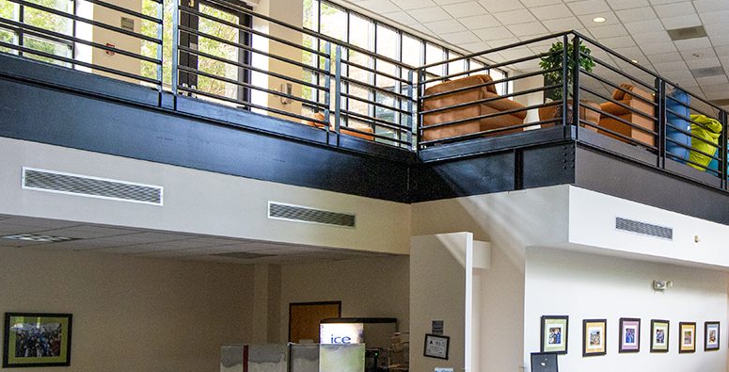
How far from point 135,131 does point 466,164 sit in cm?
408

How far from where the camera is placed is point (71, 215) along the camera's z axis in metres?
8.02

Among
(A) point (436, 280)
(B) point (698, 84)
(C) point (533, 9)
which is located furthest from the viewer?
(B) point (698, 84)

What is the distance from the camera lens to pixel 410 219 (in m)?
11.5

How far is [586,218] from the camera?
34.7ft

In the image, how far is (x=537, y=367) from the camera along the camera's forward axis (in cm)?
998

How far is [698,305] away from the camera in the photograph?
15.4 meters

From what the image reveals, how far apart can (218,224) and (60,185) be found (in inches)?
64.3

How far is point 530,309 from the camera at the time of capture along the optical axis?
11.0 meters

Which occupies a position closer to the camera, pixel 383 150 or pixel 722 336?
pixel 383 150

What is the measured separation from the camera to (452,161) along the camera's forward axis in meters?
11.3

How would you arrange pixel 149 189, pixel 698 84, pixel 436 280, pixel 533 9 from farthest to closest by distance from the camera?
pixel 698 84 → pixel 533 9 → pixel 436 280 → pixel 149 189

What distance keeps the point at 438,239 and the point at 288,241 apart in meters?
1.76

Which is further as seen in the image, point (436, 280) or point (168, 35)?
point (436, 280)

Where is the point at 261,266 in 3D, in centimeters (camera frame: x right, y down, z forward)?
(-133, 105, 1309)

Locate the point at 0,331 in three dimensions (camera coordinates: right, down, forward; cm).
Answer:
(-382, 153, 1058)

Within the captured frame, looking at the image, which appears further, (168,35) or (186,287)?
(186,287)

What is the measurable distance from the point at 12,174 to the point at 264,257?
474cm

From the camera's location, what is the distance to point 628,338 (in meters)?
13.2

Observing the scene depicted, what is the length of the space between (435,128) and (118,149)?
4.31 meters

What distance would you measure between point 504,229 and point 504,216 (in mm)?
147

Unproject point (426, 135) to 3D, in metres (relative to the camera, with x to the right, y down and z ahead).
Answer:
(0.77, -0.62, 12.47)

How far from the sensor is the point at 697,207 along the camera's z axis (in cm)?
1320
